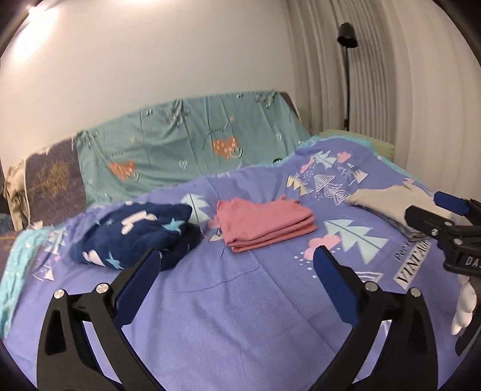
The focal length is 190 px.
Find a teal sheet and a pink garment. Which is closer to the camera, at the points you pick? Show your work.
Teal sheet: at (177, 141), depth ≈ 94.1 cm
Pink garment: at (249, 226), depth ≈ 40.3 cm
Comparison: 40.3 < 94.1
Closer to the camera: pink garment
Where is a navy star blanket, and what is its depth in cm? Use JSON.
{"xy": [116, 242], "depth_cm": 32.9}
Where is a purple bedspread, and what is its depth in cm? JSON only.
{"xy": [229, 321], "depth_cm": 21.7}
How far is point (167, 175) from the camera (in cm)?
92.0
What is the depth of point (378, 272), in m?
0.228
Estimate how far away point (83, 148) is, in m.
0.773
